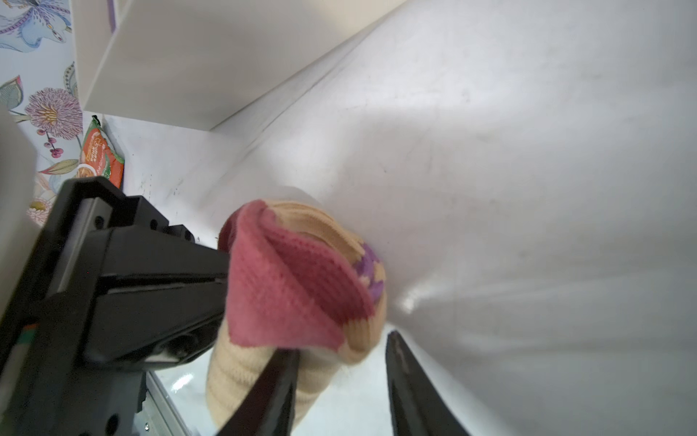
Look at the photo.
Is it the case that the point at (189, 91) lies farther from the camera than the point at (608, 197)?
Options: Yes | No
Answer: Yes
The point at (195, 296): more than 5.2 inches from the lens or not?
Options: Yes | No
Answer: No
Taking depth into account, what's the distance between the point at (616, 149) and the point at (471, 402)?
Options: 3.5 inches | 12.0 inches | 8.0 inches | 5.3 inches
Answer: 3.5 inches
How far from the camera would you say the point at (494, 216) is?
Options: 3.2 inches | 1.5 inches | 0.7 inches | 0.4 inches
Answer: 3.2 inches
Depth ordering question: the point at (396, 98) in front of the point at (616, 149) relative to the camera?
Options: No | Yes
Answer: No
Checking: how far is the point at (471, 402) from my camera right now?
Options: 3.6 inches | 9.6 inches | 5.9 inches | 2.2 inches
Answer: 3.6 inches
